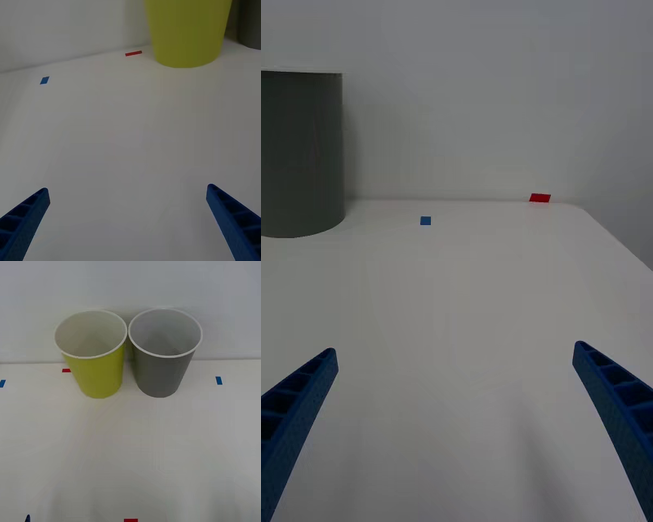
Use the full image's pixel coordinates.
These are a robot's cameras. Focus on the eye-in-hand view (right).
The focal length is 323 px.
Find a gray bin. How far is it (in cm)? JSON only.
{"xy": [297, 154], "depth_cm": 44.0}
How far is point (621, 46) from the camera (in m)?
0.55
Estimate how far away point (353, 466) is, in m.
0.22
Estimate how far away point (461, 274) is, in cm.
43.5
